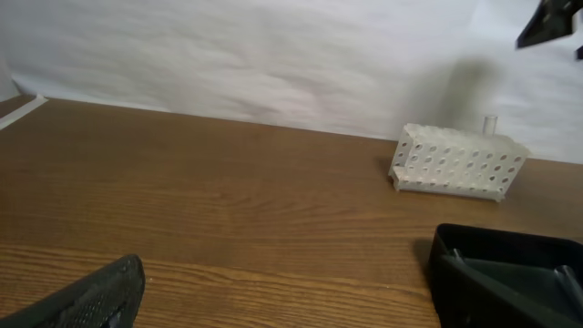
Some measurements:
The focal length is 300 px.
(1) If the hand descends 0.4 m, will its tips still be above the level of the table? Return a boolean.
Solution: False
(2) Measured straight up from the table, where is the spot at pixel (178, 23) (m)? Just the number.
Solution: 0.181
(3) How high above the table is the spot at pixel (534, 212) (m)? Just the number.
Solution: 0.000
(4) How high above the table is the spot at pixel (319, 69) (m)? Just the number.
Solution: 0.130
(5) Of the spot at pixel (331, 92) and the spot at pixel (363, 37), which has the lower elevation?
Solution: spot at pixel (331, 92)
